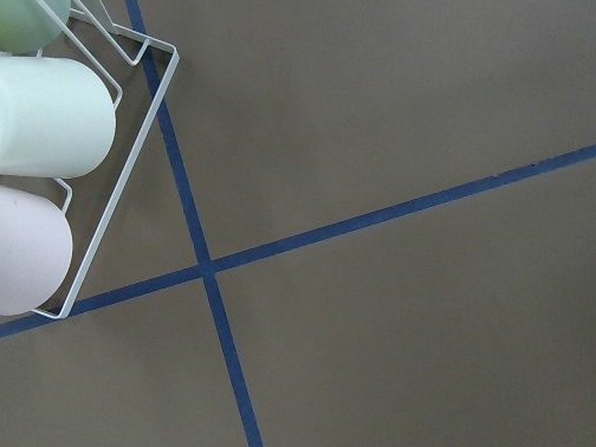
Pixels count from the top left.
How far away does the point at x=492, y=52 sit from the point where this was shot? A rough figure will do. Tell me briefly. -> 45 cm.
What's the length of the vector from the point at x=102, y=291 to the point at x=200, y=299? A rough figure will do. Tell me briefly. -> Just about 7 cm.
How far back from the lens is the point at x=200, y=299? A rough figure will do. Tell me briefly. -> Somewhere near 41 cm.
Could you estimate how far the point at x=33, y=153 is from the camera? A rough figure will do. Tell me briefly. -> Looks like 29 cm.
So how far away from us is the point at x=551, y=313 in this picture? A rough figure will do. Tell me briefly. -> It's 42 cm away.
does the point at x=102, y=291 sit further than 70 cm away from the lens
Answer yes or no. -> No.
